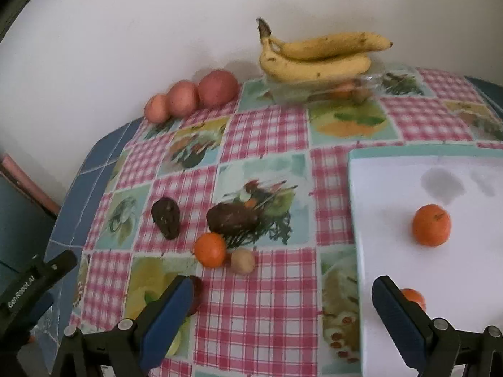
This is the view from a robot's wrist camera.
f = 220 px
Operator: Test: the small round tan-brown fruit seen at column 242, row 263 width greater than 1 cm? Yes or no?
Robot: yes
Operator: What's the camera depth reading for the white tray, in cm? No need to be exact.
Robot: I'd say 15 cm.
